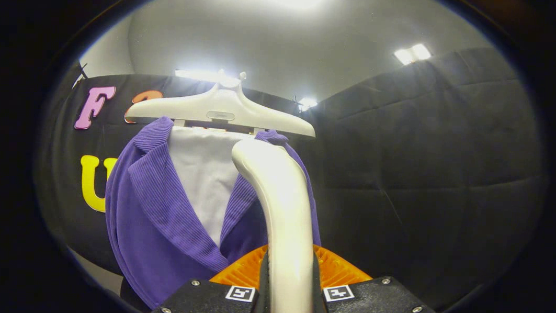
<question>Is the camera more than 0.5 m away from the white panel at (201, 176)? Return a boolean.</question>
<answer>false</answer>
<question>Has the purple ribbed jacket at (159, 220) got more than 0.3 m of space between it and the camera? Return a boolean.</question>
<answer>false</answer>
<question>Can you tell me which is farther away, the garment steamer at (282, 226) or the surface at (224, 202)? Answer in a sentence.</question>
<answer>It would be the surface at (224, 202).</answer>
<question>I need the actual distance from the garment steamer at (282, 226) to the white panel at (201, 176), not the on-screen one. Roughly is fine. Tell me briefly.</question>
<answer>approx 0.17 m</answer>
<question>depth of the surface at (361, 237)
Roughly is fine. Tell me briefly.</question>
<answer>0.53 m, roughly.</answer>
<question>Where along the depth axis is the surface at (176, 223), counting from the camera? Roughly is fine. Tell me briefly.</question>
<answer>Around 0.17 m.</answer>
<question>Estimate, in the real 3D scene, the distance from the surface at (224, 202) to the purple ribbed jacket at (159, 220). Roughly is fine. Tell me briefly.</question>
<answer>Straight line: 0.10 m.</answer>
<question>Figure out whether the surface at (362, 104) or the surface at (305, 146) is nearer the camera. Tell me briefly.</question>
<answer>The surface at (362, 104), by the look of it.</answer>
